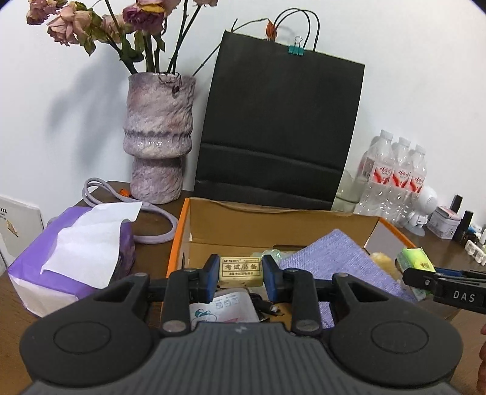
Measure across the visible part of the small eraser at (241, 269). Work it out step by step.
True size ~ 2.0 cm
Endpoints: (241, 256), (241, 286)
Size in the image = 286 - 256 = 30 px
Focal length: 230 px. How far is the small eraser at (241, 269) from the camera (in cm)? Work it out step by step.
Depth = focal length * true size / size in the image = 230 * 2.0 / 30 = 15.3 cm
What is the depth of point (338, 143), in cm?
36.1
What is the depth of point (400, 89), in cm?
40.8
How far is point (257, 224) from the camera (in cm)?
32.7
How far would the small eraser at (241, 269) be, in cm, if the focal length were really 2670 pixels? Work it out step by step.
Depth = focal length * true size / size in the image = 2670 * 2.0 / 30 = 178.0 cm
